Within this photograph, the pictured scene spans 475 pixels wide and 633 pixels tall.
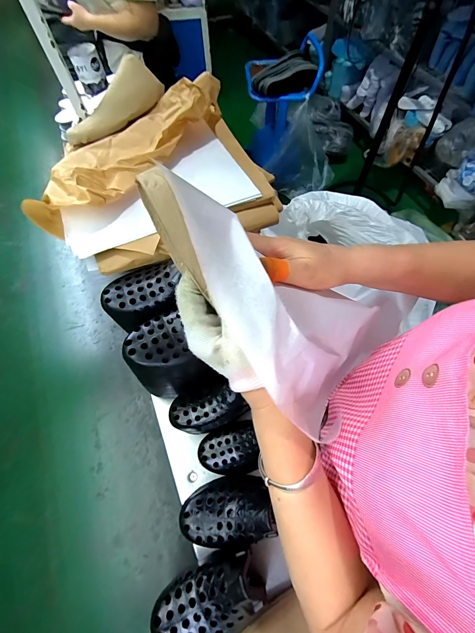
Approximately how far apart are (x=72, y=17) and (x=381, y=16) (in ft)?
4.777

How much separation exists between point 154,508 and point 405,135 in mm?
2003

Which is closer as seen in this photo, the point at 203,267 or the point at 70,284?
the point at 203,267

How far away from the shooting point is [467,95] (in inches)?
53.57

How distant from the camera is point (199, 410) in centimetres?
47.3

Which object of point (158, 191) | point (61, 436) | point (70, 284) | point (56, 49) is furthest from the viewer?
point (70, 284)

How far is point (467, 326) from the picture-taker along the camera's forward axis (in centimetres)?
20.0

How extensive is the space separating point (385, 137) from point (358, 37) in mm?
670

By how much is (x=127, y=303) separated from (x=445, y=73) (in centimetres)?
190.4

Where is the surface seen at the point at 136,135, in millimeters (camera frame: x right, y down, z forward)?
(-191, -344, 545)

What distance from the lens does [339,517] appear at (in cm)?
24.8

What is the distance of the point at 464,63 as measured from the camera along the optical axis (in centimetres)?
124.2

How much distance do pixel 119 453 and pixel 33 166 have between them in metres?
1.074

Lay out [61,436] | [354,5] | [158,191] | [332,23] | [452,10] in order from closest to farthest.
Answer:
[158,191] < [61,436] < [452,10] < [354,5] < [332,23]

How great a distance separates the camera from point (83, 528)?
520 millimetres

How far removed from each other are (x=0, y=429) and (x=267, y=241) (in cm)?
69.4

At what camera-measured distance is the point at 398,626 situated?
6.63 inches

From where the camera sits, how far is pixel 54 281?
2.511 ft

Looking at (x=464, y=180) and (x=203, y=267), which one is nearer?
(x=203, y=267)

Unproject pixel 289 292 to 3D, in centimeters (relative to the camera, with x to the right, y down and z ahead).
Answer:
(4.8, -2.3, 26.8)

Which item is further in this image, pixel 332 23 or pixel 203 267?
pixel 332 23

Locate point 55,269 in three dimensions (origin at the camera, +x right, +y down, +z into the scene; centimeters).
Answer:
(-49.2, -12.8, 77.7)

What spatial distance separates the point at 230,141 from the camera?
0.611 metres
